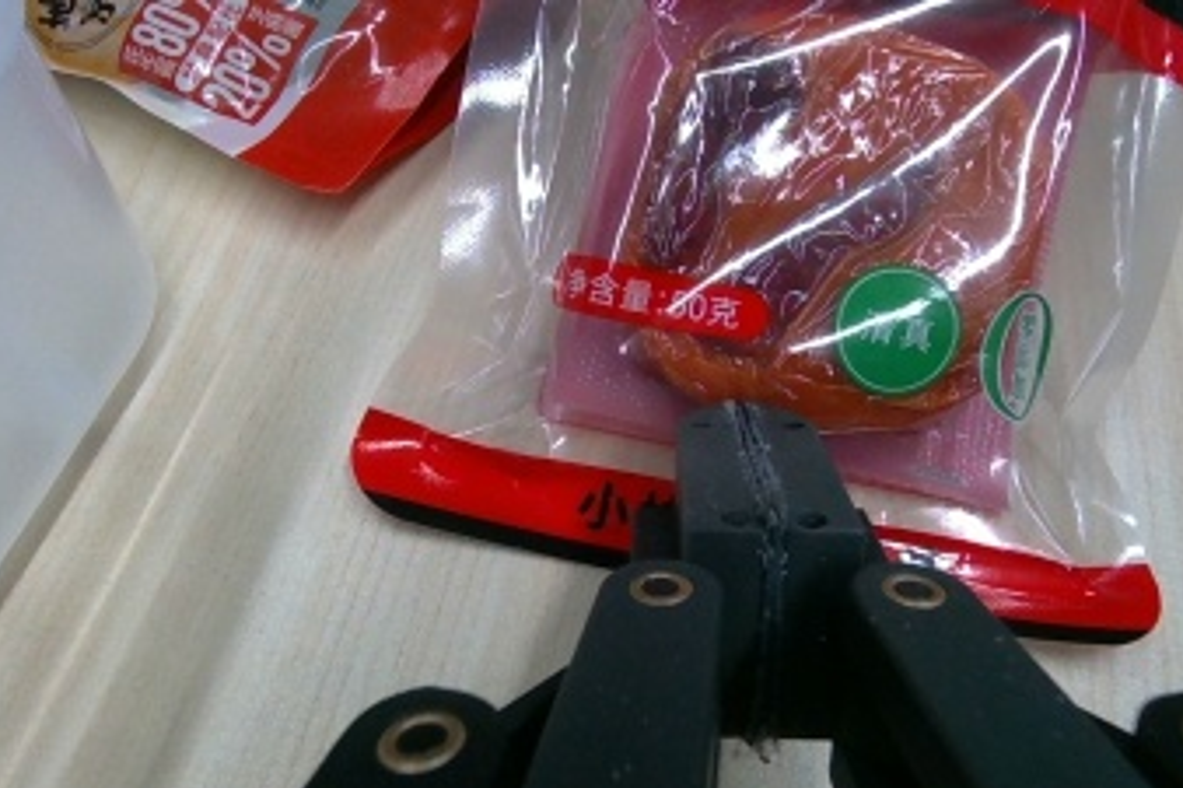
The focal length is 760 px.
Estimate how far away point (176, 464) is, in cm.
11.0
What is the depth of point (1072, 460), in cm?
12.5
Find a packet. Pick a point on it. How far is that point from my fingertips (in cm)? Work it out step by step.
Where the fingertips would meet: pixel (736, 471), depth ≈ 11.4 cm
Packet: pixel (817, 208), depth ≈ 10.2 cm
Forward = object depth − fingertip depth = 10.2 − 11.4 = -1.2 cm
Right of the fingertips ≈ 1.0 cm
Down from the fingertips ≈ -3.6 cm
Straight-line distance = √(forward² + right² + down²) = √((-1.2)² + 1.0² + (-3.6)²) = 3.9 cm
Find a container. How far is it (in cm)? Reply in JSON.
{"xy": [40, 267], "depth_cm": 8.8}
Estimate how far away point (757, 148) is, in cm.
9.8
